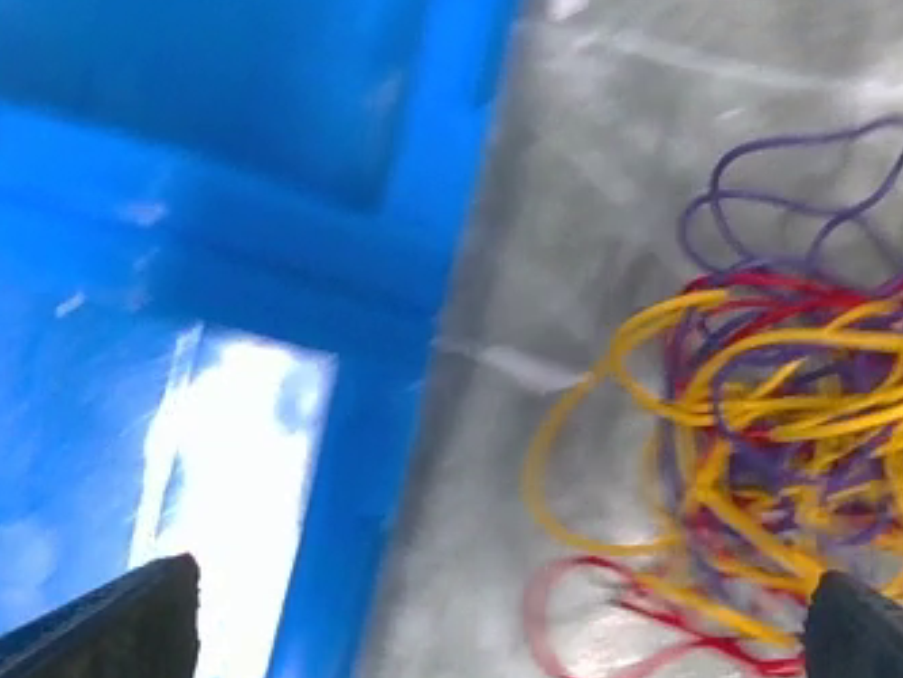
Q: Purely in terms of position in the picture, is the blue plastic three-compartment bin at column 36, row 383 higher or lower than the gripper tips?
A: higher
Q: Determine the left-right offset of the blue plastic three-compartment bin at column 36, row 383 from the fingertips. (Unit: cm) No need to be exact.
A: left 11 centimetres
